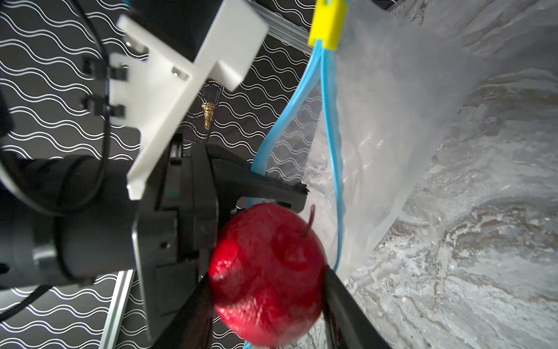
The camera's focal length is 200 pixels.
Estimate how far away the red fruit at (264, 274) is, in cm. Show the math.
Physical span ≈ 4.9 cm
Opposite edges: (209, 270), (323, 279)
Span in the image = √((323 - 209)² + (279 - 270)²) = 114 px
Depth = focal length · physical span / span in the image = 200 · 4.9 / 114 = 8.6 cm
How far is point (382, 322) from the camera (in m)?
0.251
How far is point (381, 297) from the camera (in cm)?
26.1
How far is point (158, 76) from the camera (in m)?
0.086
